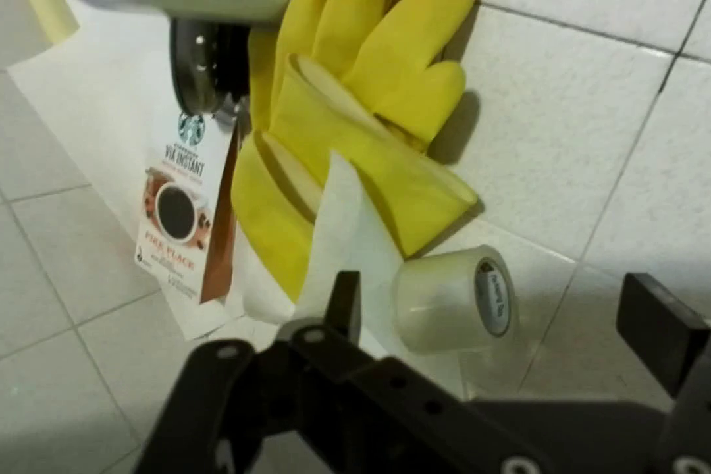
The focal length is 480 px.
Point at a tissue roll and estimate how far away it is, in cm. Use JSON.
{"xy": [436, 306], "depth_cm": 24.7}
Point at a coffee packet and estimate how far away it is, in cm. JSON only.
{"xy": [176, 224], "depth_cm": 39.1}
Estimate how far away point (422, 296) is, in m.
0.251
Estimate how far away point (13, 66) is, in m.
0.415
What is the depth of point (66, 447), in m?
0.354
